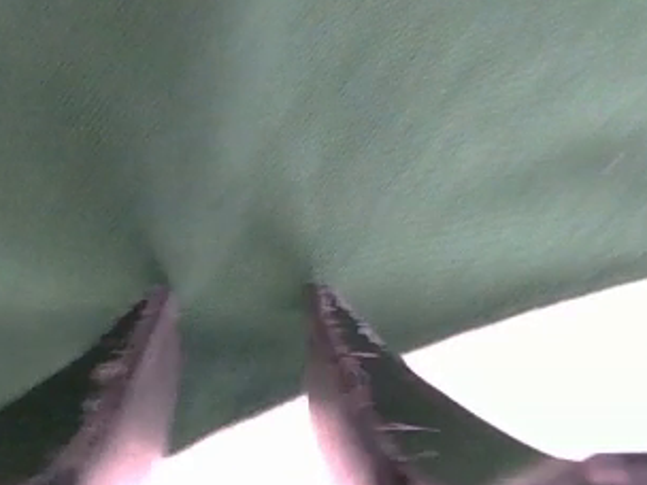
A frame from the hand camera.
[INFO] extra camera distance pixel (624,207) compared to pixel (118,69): 0.026 m.
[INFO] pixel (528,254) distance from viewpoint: 0.162 m.
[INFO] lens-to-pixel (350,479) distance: 0.095 m.
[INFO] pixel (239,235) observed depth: 0.146 m.
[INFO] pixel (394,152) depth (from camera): 0.145 m.
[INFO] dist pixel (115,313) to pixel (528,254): 0.078 m.
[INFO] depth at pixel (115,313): 0.150 m.
